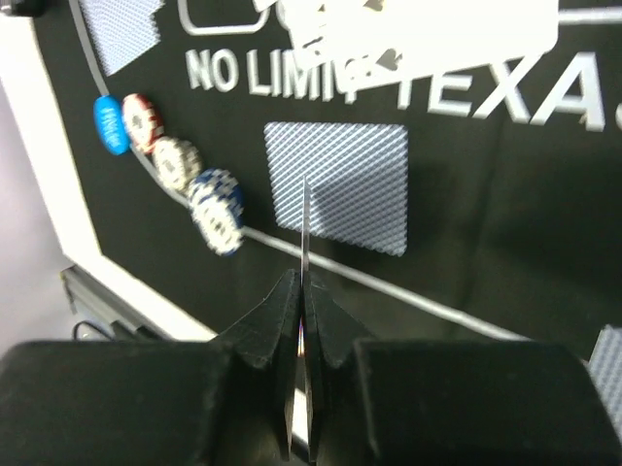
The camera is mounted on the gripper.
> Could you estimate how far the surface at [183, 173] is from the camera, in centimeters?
27.1 centimeters.
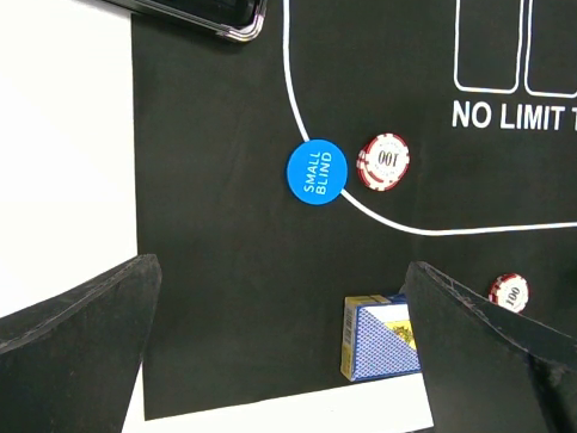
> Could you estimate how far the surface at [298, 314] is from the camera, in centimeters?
37.9 centimeters.
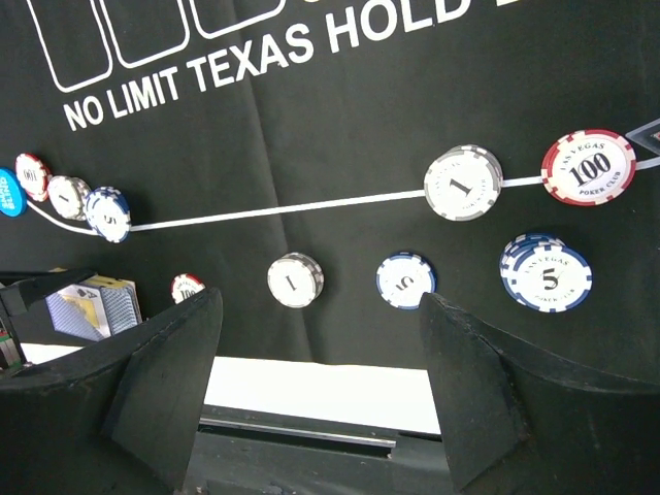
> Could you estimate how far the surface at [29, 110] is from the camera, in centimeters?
36.7 centimeters.
